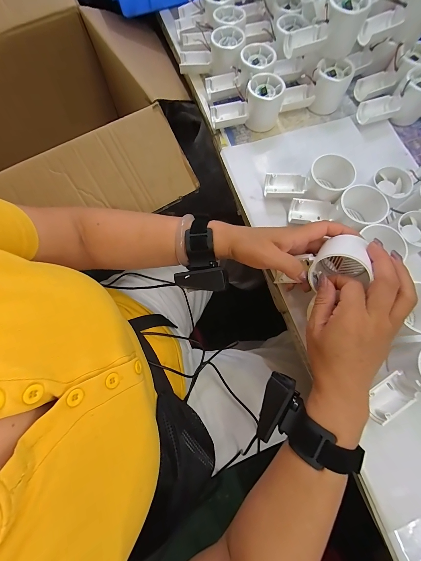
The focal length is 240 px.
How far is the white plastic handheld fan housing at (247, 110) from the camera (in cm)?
39.5
